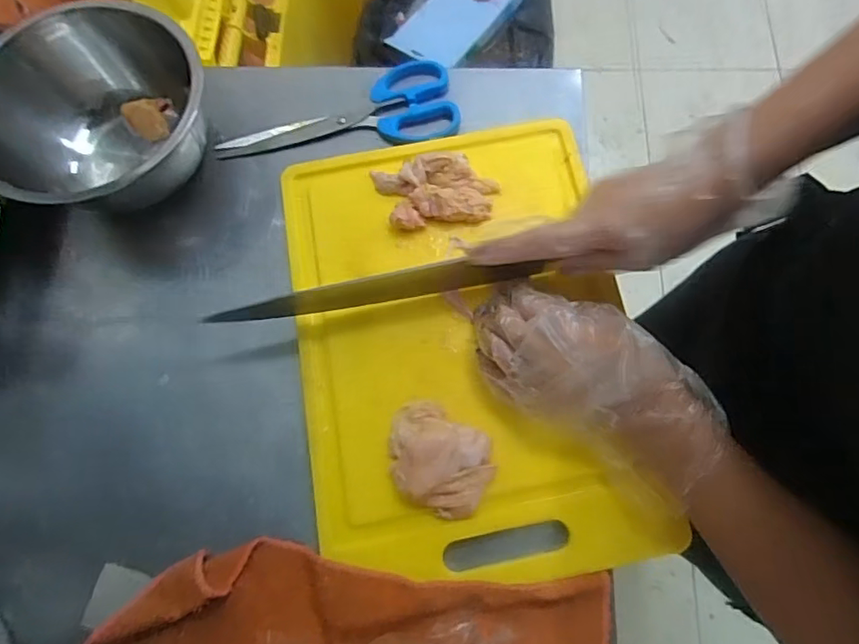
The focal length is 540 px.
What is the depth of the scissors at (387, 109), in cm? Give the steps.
Edge pixels: (212, 147), (459, 111)
Physical span across the view ≈ 21.7 cm
Span in the image = sqrt((459 - 212)^2 + (147 - 111)^2) = 250 px
Distance from the camera = focal length * physical span / span in the image = 540 * 21.7 / 250 = 46.9 cm
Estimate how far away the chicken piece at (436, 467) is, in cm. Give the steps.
Edge pixels: (439, 406), (439, 517)
Physical span across the view ≈ 7.5 cm
Span in the image = 517 - 406 = 111 px
Distance from the camera = focal length * physical span / span in the image = 540 * 7.5 / 111 = 36.5 cm
